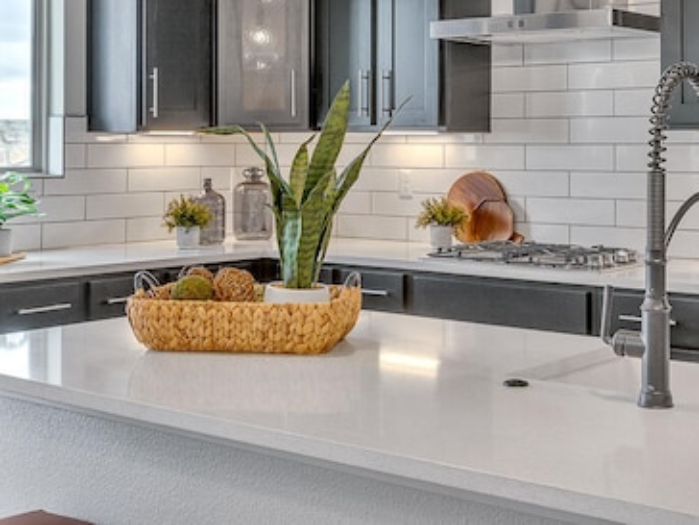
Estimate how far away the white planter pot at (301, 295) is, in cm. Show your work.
Edges: (263, 293), (331, 294)
Physical size ≈ 14.7 cm
Apparent size = √((331 - 263)² + (294 - 293)²) = 68 px
Focal length ≈ 1180 px
Depth = focal length · physical size / apparent size = 1180 · 14.7 / 68 = 255.1 cm
